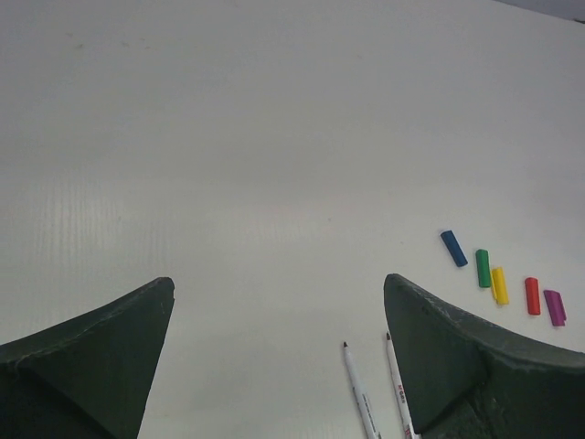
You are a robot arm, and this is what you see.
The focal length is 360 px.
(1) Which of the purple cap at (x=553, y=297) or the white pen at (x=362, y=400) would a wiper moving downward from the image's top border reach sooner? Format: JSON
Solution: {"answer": "the purple cap"}
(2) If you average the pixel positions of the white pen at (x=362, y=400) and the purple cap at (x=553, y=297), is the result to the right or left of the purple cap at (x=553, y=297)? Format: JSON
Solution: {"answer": "left"}
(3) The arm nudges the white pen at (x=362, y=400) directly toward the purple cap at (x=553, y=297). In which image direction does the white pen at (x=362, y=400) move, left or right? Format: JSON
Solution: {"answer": "right"}
